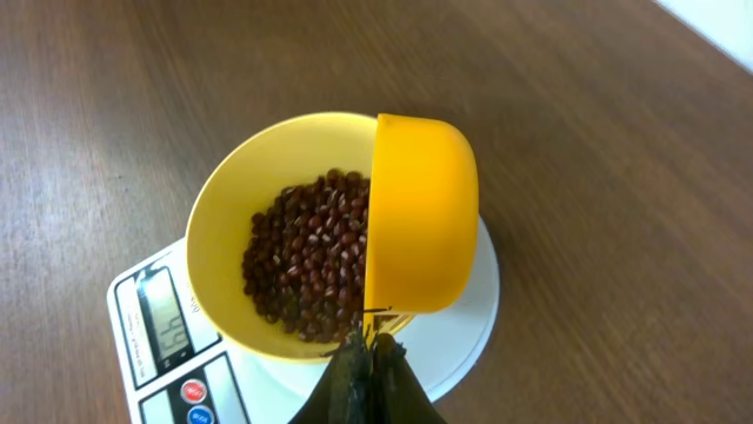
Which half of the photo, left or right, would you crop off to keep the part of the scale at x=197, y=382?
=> Right.
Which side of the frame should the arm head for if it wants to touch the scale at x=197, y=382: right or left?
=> Left.
